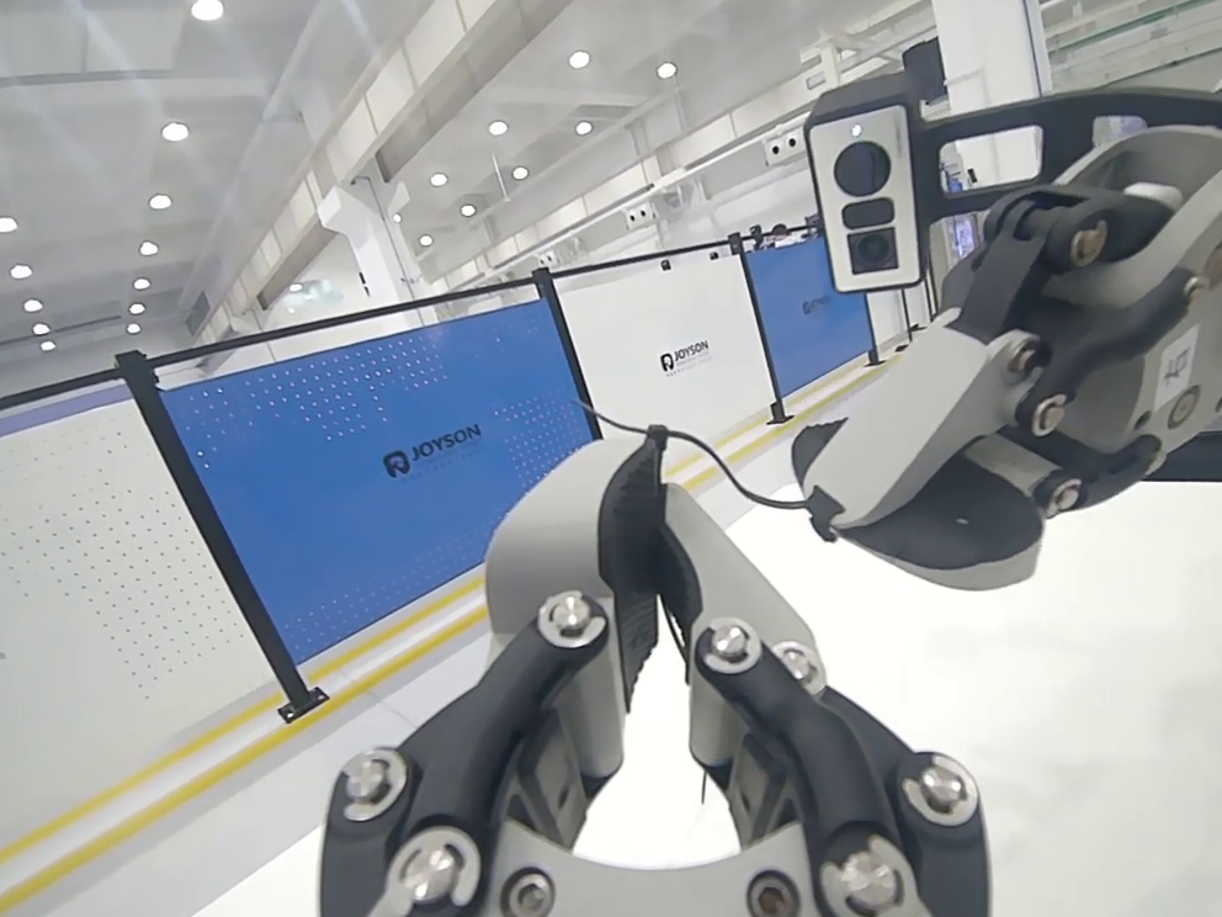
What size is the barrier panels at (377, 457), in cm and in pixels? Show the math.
Actual span ≈ 144.5 cm
Endpoints: (226, 531), (567, 365)
Span in the image = √((567 - 226)² + (531 - 365)²) = 379 px
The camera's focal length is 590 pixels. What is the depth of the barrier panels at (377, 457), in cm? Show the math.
Depth = focal length × actual span / span in the image = 590 × 144.5 / 379 = 224.9 cm
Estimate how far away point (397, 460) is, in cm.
216.4
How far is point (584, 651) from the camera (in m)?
0.09
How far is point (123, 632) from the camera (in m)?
1.62
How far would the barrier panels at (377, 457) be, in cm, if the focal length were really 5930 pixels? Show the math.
Depth = focal length × actual span / span in the image = 5930 × 144.5 / 379 = 2260.9 cm
